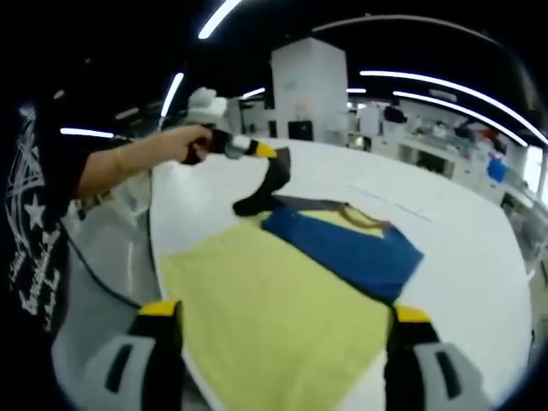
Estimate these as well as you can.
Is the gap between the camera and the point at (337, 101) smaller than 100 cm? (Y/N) N
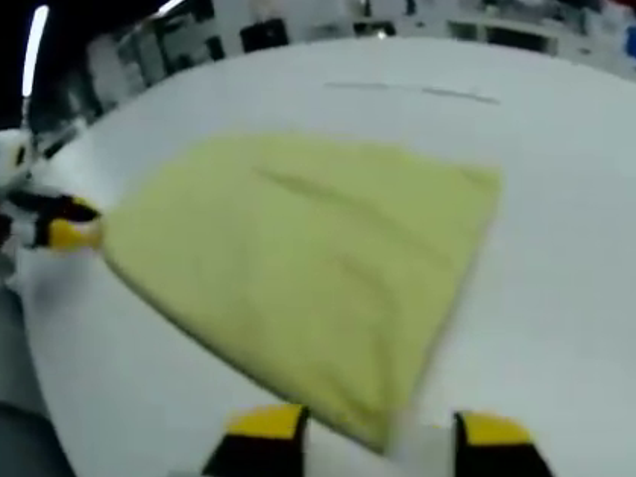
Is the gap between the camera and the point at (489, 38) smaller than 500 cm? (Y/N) Y
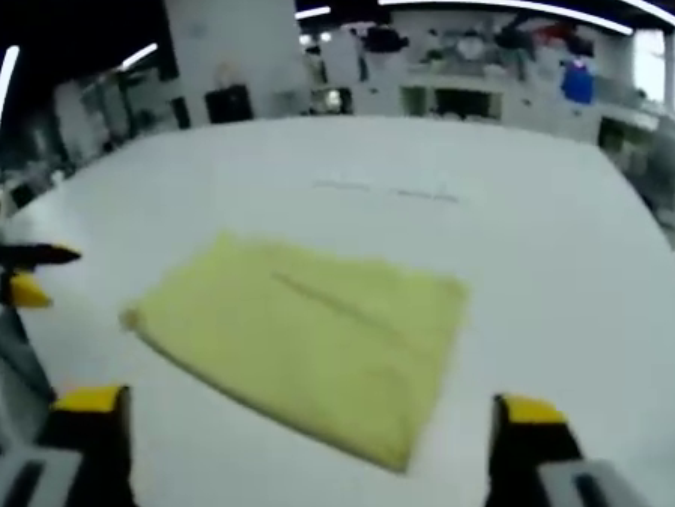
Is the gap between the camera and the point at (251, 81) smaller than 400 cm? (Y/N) Y
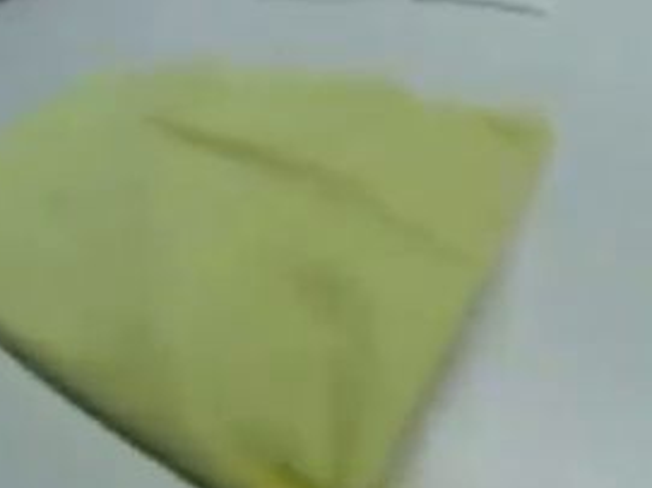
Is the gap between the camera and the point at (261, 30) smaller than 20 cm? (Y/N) N
